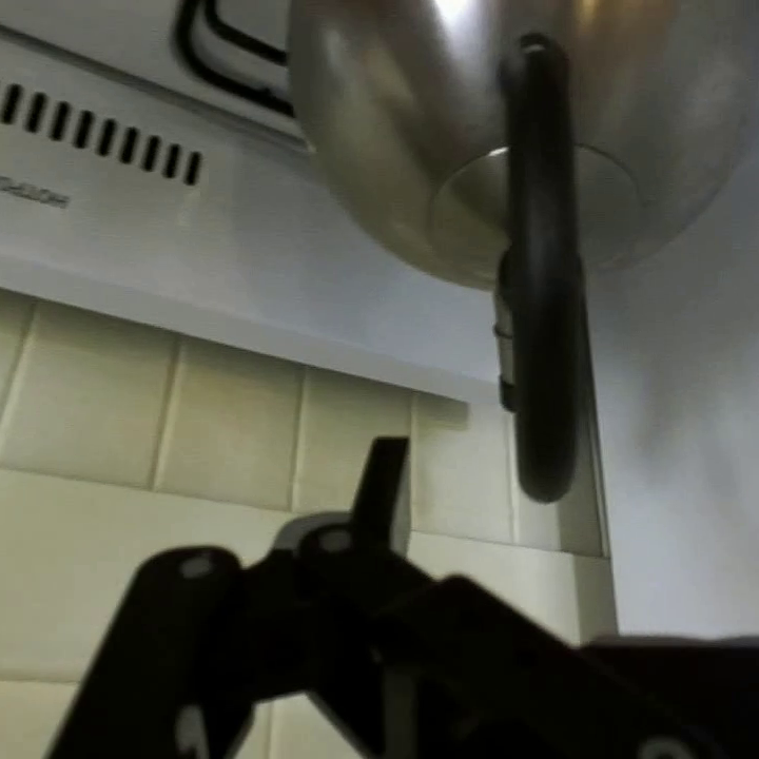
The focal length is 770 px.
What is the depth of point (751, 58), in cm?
26.7
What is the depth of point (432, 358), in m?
0.465
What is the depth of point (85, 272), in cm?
37.8
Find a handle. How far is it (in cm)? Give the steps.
Location: (543, 267)
Edges: (502, 270), (580, 266)
Size in the image = √((580 - 502)² + (270 - 266)²) = 78 px
Physical size ≈ 2.1 cm
Depth = focal length × physical size / size in the image = 770 × 2.1 / 78 = 20.7 cm
